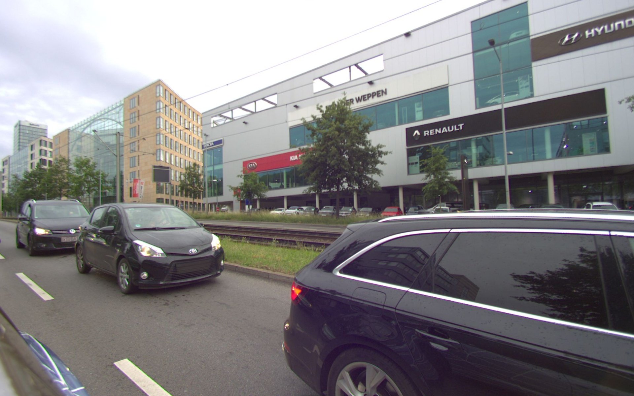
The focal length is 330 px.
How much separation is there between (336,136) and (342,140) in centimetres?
126

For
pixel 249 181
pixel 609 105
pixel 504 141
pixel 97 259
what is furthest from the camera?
pixel 249 181

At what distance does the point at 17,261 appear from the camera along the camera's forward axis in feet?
28.5

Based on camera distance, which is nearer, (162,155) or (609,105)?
(609,105)

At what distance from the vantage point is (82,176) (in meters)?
67.4

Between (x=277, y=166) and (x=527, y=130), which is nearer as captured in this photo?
(x=527, y=130)

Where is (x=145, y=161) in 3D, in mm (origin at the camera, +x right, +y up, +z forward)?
(-37340, 7693, 73811)

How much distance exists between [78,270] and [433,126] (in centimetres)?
3397

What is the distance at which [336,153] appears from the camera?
91.4ft

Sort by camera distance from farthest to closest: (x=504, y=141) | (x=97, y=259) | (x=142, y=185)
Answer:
(x=142, y=185), (x=504, y=141), (x=97, y=259)

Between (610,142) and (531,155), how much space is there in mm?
5255

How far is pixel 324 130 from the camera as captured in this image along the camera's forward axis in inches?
1202

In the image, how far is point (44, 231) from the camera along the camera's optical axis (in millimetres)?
9371

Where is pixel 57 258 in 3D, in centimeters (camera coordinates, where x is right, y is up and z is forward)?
(-707, -167, 915)

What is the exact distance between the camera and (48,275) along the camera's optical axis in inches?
274

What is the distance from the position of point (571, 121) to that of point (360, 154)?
1769cm

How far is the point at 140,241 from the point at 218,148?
5575cm

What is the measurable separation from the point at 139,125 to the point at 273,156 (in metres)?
44.6

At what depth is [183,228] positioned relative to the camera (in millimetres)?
6218

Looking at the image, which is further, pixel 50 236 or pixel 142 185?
pixel 142 185

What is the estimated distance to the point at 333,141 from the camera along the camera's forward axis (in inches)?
1160

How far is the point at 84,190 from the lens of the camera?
6550 centimetres

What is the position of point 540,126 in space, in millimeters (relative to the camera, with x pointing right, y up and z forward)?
(19981, 5972, 28867)
